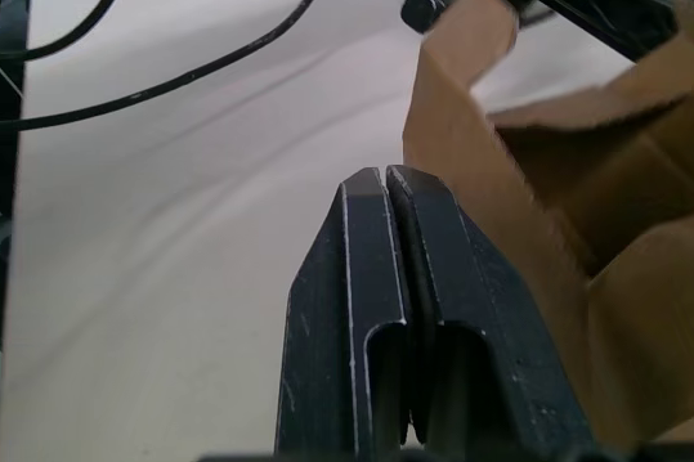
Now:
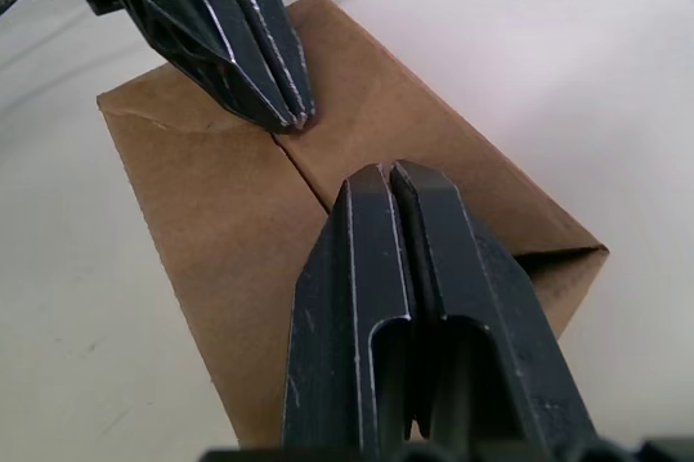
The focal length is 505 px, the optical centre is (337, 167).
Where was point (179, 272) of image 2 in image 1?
hidden
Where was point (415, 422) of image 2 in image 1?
on the gripper
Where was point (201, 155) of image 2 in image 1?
hidden
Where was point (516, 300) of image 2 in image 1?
on the gripper
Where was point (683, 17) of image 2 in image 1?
out of view
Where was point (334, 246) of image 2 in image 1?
on the gripper
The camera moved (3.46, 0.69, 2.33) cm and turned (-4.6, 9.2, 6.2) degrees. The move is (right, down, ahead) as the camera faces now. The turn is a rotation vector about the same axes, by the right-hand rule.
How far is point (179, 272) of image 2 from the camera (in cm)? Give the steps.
In image 1: hidden, so can't triangulate
Estimated depth ≈ 10.3 cm
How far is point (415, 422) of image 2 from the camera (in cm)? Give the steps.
In image 1: it moves with the camera, so can't triangulate
Estimated depth ≈ 6.8 cm
